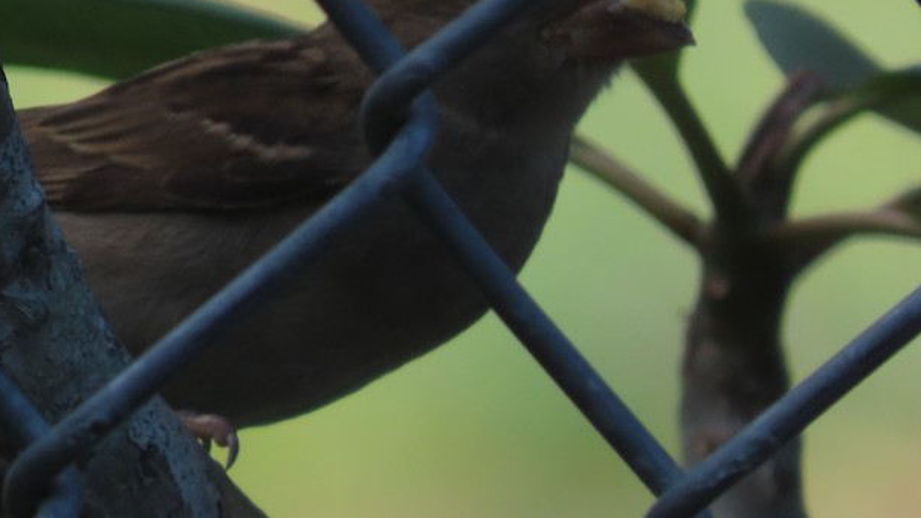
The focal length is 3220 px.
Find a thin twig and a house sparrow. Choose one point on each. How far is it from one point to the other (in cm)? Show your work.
Thin twig: at (698, 145), depth ≈ 36.6 cm
House sparrow: at (272, 173), depth ≈ 39.6 cm
Difference in the image plane ≈ 4.6 cm
Depth difference = 39.6 - 36.6 = 3.0 cm
Total distance = √(difference in the image plane² + depth difference²) = √(4.6² + 3.0²) = 5.5 cm
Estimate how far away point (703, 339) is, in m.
0.376
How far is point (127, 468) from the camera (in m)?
0.252
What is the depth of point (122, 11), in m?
0.371
